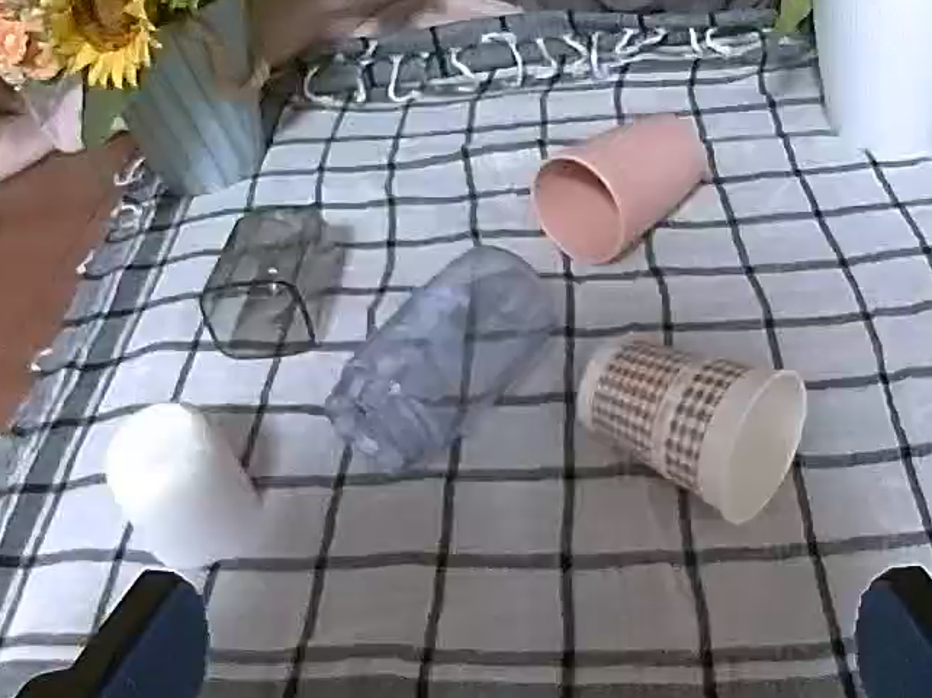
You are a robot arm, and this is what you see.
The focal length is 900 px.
Input: Figure out whether the patterned paper cup at (x=714, y=425) or the pink cup at (x=601, y=190) is nearer the camera.
Output: patterned paper cup
Input: Width of the pink cup at (x=601, y=190) please. I need it in inches.
Output: 2.7
Input: Estimate the physical length of the pink cup at (x=601, y=190) from the picture. I need it in inches.
Output: 4.7
Input: Report the point-to-point distance between the pink cup at (x=601, y=190) and the white plant pot at (x=899, y=39). I need it in inches.
Output: 9.2
